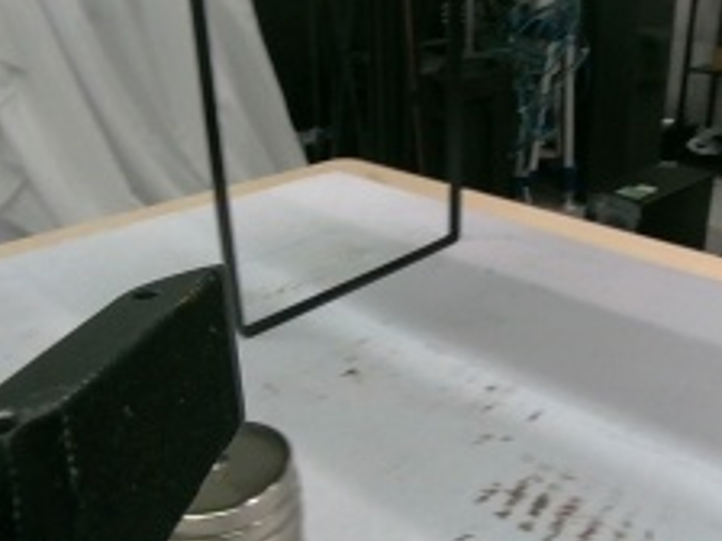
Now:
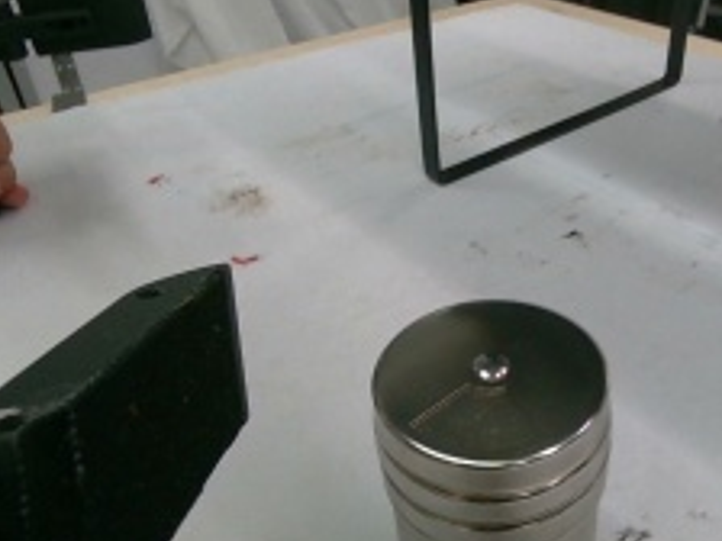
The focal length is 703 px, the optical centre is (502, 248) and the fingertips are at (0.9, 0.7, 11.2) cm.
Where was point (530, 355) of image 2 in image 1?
[246, 449]
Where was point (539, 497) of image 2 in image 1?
[249, 533]
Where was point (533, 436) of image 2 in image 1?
[243, 492]
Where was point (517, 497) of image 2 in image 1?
[234, 535]
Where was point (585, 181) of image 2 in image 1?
[368, 328]
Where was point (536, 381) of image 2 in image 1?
[245, 458]
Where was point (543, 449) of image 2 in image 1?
[249, 499]
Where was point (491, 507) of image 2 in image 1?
out of view
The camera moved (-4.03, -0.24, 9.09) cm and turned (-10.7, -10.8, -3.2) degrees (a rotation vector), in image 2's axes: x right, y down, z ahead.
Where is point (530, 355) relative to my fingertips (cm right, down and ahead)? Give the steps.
Same point in image 1: (246, 449)
Lens distortion: small
Corrected for the turn = (246, 449) rotated by (10.7, 10.8, 3.2) degrees = (388, 296)
Parallax in x = 388 - 530 = -142 px
Pixels from centre = 388 - 502 = -114 px
Depth = (focal length * move right - pixels from centre * move ahead) / parallax = (703 * (-4.03) - (-114) * 9.09) / (-142) = (-2833.09 - (-1036.26)) / (-142) = -1796.83 / (-142) = 12.7 cm
Right of the camera = (x - centre x) * depth / focal length = (530 - 502) * 12.7 / 703 = 0.5 cm
Down from the camera = (y - centre y) * depth / focal length = (355 - 248) * 12.7 / 703 = 1.9 cm
Offset = (right, down, depth) - fingertips = (0.5, 1.9, 12.7) - (0.9, 0.7, 11.2) = (-0.4, 1.2, 1.5) cm
If I closed now, would that point be between the fingertips? maybe
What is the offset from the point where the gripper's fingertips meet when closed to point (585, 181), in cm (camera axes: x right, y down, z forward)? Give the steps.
Same point in image 1: (368, 328)
Lens distortion: small
Corrected for the turn = (368, 328) rotated by (10.7, 10.8, 3.2) degrees = (502, 192)
Parallax in x = 502 - 585 = -83 px
Pixels from centre = 502 - 502 = 0 px
Depth = (focal length * move right - pixels from centre * move ahead) / parallax = (703 * (-4.03) - 0 * 9.09) / (-83) = (-2833.09 - 0) / (-83) = -2833.09 / (-83) = 34.1 cm
Right of the camera = (x - centre x) * depth / focal length = (585 - 502) * 34.1 / 703 = 4.0 cm
Down from the camera = (y - centre y) * depth / focal length = (181 - 248) * 34.1 / 703 = -3.2 cm
Offset = (right, down, depth) - fingertips = (4.0, -3.2, 34.1) - (0.9, 0.7, 11.2) = (3.1, -3.9, 22.9) cm
If I closed now, would that point be between the fingertips? no
